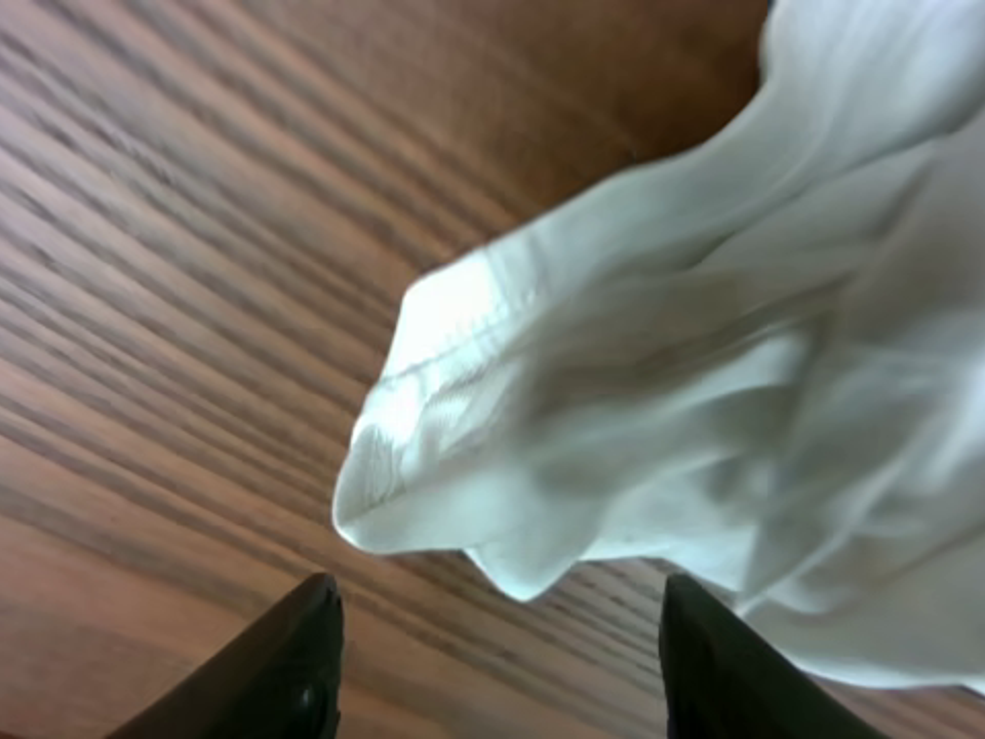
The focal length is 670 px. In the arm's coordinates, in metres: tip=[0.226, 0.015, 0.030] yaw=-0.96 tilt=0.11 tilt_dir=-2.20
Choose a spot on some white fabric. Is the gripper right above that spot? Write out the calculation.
White fabric: pixel (784, 372)
Where the gripper would land: (494, 444)
Error right in the picture ≈ 0.053 m
Error up in the picture ≈ 0.015 m
Picture right, in the arm's axes = (cos(yaw), sin(yaw)) = (cos(-0.96), sin(-0.96)) = (0.574, -0.819)
Picture up, in the arm's axes = (-sin(yaw), cos(yaw)) = (0.819, 0.574)
Move = error right × picture right + error up × picture up = 0.053 × (0.574, -0.819) + 0.015 × (0.819, 0.574) = (0.043, -0.035) m
Target = tip + move = (0.226, 0.015) + (0.043, -0.035) = (0.269, -0.020) m
Length of the move = √(0.043² + (-0.035)²) = 0.055 m
Lined up (within 0.02 m)? 0.055 ≥ 0.02, so no
